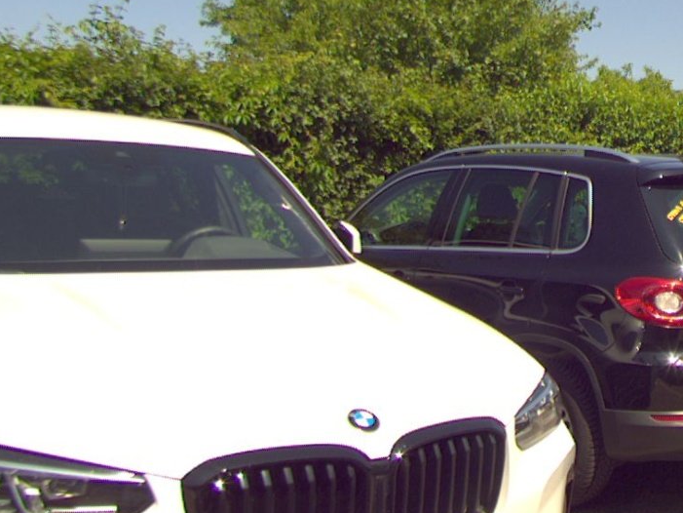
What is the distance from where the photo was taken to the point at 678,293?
4.07m

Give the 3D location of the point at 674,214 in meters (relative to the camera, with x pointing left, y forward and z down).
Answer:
(-1.49, 4.16, -0.18)

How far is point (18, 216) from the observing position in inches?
208

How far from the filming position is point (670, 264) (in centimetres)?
403

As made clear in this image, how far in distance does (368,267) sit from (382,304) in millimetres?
573

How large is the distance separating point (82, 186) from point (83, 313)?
9.42 ft

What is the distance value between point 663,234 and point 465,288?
130cm

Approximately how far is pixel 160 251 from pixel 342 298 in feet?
3.01

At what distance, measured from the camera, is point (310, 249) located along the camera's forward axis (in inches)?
148

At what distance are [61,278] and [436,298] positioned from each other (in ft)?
3.69

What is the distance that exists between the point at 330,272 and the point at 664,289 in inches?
59.9

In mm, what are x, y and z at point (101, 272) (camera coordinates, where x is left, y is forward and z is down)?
(708, 3154, 46)

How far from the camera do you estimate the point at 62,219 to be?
5.34 meters

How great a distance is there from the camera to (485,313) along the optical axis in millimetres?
3178

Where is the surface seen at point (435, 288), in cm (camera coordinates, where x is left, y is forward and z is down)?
(-34, 340, 11)

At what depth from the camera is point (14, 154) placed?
4.01 m

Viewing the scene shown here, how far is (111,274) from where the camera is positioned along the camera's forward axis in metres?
3.13

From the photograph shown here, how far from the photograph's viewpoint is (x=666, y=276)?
3.98 metres
